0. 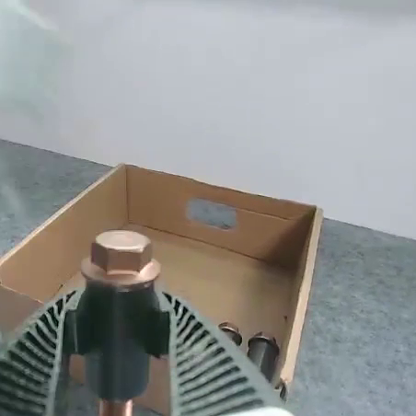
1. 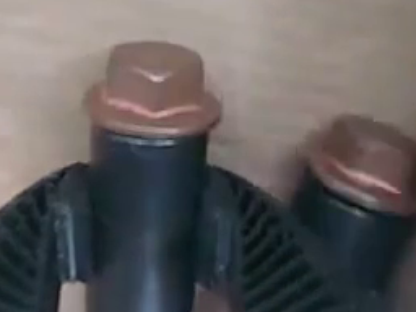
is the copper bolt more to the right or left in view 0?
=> left
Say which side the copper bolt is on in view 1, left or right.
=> right
